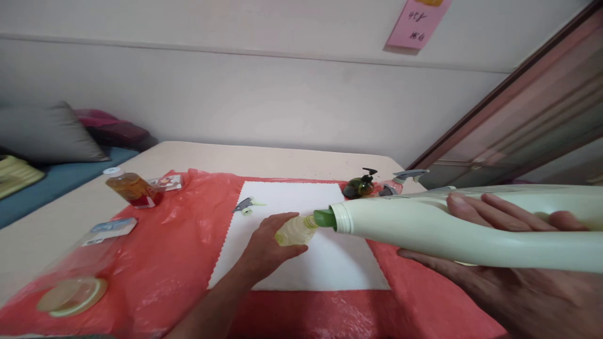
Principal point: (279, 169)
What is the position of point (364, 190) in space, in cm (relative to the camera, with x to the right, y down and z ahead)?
(29.2, 9.4, 51.1)

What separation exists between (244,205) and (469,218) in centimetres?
44.6

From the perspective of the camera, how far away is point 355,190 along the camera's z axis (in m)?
0.526

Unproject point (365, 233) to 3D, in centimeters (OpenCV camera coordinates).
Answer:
(11.1, 11.0, 19.4)

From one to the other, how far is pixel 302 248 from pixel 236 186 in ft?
1.221

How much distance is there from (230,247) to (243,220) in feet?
0.297

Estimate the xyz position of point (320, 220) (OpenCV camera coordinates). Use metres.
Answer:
(0.068, 0.112, 0.248)

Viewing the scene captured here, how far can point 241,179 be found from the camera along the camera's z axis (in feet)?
1.907

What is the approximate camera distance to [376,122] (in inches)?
29.85

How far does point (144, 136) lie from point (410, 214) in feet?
3.372

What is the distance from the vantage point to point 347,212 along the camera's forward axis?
20.9 centimetres

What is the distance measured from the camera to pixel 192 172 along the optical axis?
56.2 centimetres

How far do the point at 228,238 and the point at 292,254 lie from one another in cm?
22.7

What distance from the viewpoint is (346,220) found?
0.206m

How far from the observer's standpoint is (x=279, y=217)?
0.269 meters

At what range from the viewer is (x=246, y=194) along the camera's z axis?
51.7cm

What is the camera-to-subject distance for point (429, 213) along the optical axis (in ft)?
0.504
